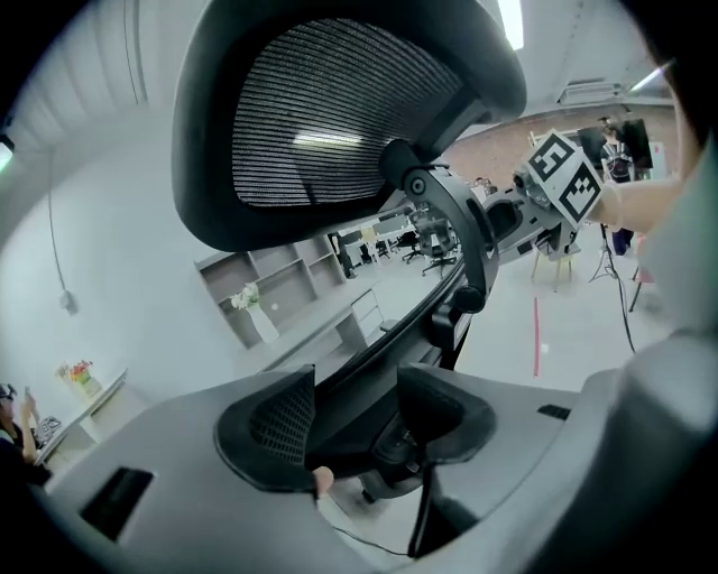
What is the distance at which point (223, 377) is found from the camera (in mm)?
870

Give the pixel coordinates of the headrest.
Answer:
[338,113]

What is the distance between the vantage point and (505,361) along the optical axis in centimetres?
100.4

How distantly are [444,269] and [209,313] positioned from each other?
2.825 m

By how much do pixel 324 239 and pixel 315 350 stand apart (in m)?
0.885

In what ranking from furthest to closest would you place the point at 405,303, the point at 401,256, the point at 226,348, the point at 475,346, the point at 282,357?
the point at 401,256
the point at 405,303
the point at 475,346
the point at 226,348
the point at 282,357

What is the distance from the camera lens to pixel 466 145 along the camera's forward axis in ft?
11.495

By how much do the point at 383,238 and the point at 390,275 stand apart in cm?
87.4

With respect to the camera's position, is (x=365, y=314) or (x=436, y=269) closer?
(x=365, y=314)

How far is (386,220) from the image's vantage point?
326.3 cm

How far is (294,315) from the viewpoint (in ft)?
3.792

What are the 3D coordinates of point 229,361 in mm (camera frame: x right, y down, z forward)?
(-843, 499, 893)

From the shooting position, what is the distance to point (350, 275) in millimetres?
4153

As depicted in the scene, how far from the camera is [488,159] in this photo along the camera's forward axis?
3.327m

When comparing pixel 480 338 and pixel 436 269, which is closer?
pixel 480 338

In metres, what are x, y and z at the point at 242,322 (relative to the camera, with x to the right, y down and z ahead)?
(-0.706, 0.226, 0.905)

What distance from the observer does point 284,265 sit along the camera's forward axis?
3.681 ft

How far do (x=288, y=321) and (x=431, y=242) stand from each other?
2.037m
